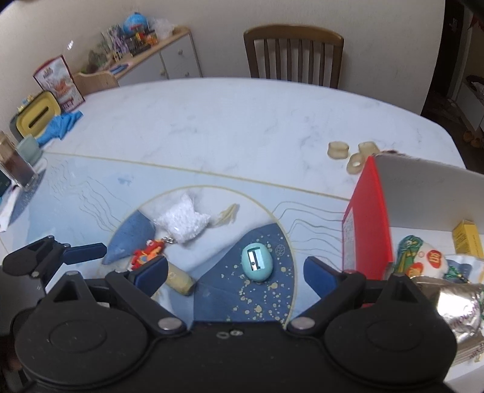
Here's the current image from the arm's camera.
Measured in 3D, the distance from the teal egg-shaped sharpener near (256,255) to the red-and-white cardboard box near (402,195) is 16.5cm.
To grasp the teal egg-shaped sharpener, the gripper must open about 3.1cm.
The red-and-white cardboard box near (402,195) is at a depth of 18.4cm.
